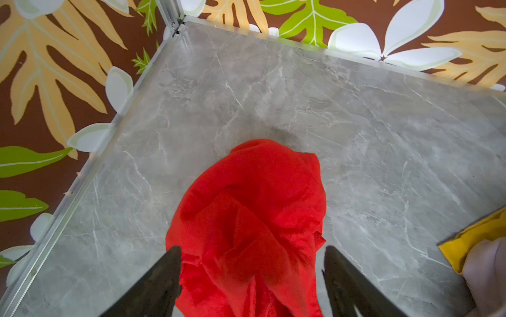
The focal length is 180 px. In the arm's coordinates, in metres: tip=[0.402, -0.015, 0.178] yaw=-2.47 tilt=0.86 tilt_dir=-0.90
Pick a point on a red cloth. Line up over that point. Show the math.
Red cloth: pixel (246, 226)
Going straight down, the gripper lands at: (250, 251)
Offset right in the image ≈ -0.003 m
Offset up in the image ≈ 0.018 m
Image right, in the arm's axes = (cos(yaw), sin(yaw)) = (cos(-2.47), sin(-2.47)) = (-0.783, -0.622)
Image up, in the arm's axes = (-sin(yaw), cos(yaw)) = (0.622, -0.783)
Move = offset right × image right + offset up × image up = -0.003 × (-0.783, -0.622) + 0.018 × (0.622, -0.783) = (0.014, -0.012) m
Goal = tip + move = (0.402, -0.015) + (0.014, -0.012) = (0.416, -0.027) m
Distance to move = √(0.014² + (-0.012)²) = 0.018 m
Lined up already (within 0.02 m)? 0.018 < 0.02, so yes
